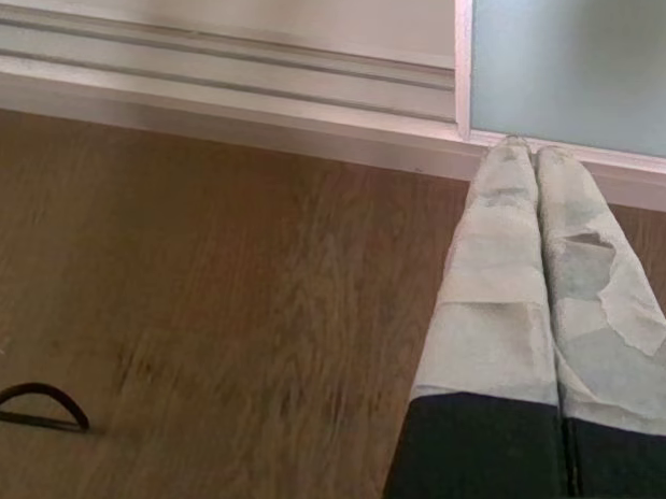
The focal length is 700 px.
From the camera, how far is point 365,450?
0.66 metres

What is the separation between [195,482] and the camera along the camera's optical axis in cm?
68.1

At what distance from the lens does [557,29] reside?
0.53 meters

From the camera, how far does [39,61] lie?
0.82 metres

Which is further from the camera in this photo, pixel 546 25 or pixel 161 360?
pixel 161 360

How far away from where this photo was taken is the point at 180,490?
2.231ft

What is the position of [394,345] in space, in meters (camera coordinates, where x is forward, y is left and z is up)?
(0.694, -0.064, -0.095)

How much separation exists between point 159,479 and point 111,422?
75 mm

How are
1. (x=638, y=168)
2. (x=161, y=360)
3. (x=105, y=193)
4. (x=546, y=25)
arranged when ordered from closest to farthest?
(x=546, y=25), (x=638, y=168), (x=161, y=360), (x=105, y=193)

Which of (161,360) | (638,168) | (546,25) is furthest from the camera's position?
(161,360)

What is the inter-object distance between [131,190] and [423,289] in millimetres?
342

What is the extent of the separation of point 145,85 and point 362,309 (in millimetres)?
338

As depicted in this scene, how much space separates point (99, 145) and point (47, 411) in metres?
0.29

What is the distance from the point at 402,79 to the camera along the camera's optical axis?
2.423ft

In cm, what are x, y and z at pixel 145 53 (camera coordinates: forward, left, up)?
(80.1, 20.1, 21.7)

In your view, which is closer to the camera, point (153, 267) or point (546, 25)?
point (546, 25)

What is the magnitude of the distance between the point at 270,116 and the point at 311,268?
0.17 metres

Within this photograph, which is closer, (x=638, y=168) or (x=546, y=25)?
(x=546, y=25)

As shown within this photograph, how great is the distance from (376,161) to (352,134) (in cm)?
4.4

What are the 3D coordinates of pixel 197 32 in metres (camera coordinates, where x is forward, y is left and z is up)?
(0.802, 0.148, 0.243)

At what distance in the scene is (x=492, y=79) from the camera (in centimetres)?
61.6

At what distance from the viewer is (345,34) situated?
0.76m

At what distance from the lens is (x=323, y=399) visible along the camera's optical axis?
0.69m
